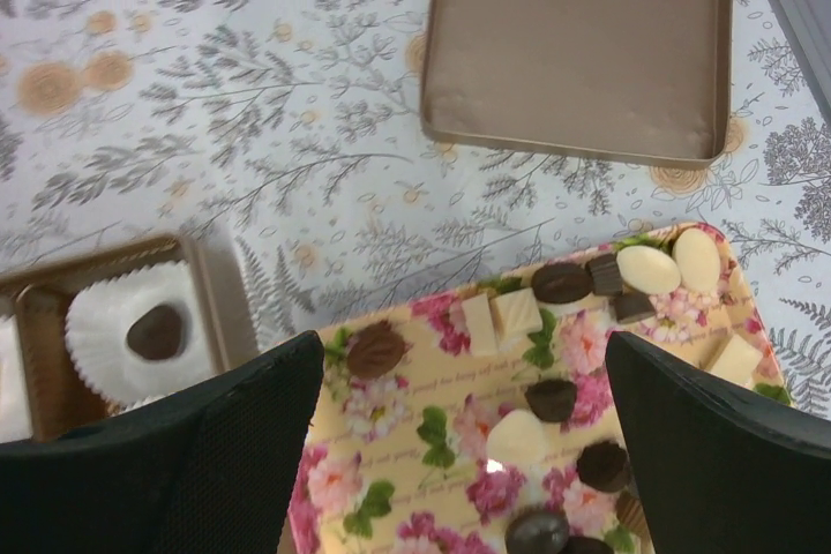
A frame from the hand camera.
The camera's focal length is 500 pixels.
the brown box located at (591,80) sideways correction - right: 8.5 cm
the flower-patterned tray located at (401,491) side relative to gripper (left/right) - left
forward distance from the fingertips along the tool axis to the brown box located at (591,80) - 24.5 cm
tool tip to the flower-patterned tray located at (401,491) along axis - 1.0 cm
